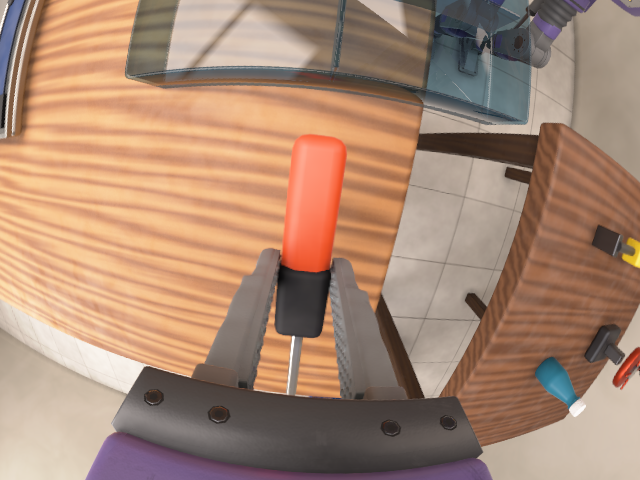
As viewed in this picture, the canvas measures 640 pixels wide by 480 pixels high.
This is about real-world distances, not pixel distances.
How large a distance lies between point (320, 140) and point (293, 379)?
0.164 m

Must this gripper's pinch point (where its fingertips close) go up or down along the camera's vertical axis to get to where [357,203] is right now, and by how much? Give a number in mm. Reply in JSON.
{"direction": "up", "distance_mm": 51}

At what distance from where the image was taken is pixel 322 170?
132 mm

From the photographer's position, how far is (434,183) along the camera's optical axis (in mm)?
1026

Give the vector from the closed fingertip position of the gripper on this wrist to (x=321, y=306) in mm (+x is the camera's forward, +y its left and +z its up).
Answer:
(-10, -10, -23)

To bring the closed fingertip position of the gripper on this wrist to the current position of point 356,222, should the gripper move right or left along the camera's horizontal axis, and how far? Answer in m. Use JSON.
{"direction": "right", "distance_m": 0.045}

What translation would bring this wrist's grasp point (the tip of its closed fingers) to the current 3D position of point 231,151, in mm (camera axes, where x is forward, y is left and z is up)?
(79, 75, 100)

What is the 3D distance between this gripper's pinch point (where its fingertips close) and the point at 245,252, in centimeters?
13.4

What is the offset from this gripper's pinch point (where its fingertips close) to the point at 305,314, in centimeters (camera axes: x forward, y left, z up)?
(-0.9, -0.1, -2.8)

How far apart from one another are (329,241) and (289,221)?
2.4 cm

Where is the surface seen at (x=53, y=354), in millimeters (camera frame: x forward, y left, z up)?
(1363, 2141, -920)

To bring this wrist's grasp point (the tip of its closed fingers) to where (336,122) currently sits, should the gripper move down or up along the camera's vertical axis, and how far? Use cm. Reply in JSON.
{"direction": "up", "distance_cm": 12.4}

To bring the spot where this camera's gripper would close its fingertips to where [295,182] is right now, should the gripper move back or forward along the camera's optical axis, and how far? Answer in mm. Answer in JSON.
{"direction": "back", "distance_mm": 32}

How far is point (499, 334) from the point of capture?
33.9 cm

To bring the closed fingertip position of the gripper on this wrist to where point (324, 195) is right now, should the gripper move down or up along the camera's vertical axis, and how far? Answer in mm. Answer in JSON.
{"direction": "up", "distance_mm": 38}

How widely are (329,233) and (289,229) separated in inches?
0.82

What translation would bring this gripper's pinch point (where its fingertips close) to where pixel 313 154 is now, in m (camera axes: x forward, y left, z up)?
(-0.038, -0.006, 0.057)

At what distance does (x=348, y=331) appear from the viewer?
10.0cm

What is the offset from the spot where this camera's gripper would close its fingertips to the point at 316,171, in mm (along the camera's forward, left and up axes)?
(-35, -7, 49)

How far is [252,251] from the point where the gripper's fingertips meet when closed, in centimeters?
13.0
